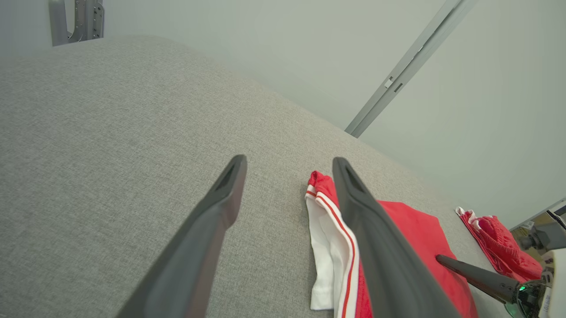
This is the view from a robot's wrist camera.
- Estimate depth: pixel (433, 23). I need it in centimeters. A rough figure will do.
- 60 cm.
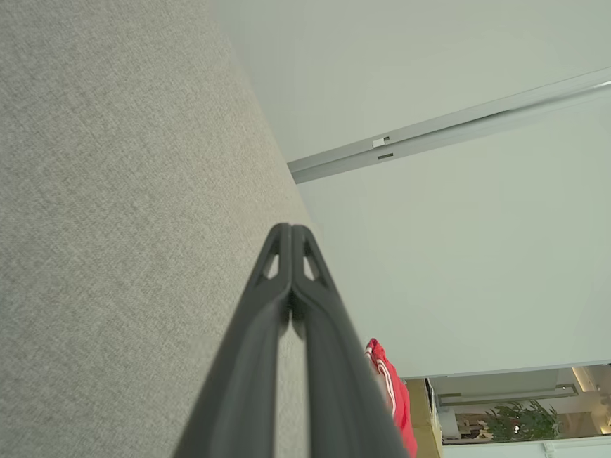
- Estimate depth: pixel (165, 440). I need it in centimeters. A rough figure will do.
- 18 cm.
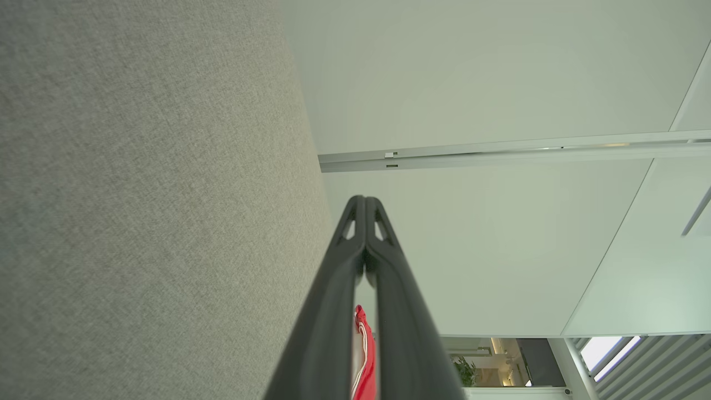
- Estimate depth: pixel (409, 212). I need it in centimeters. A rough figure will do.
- 89 cm.
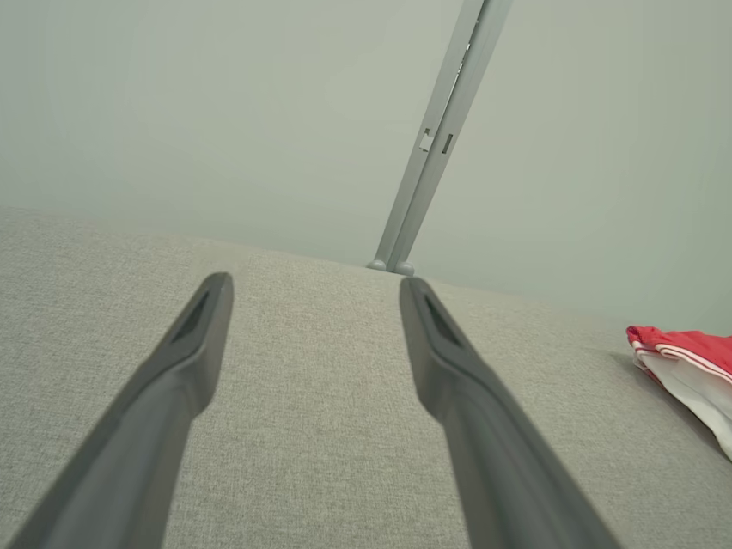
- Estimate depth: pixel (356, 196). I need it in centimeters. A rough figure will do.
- 74 cm.
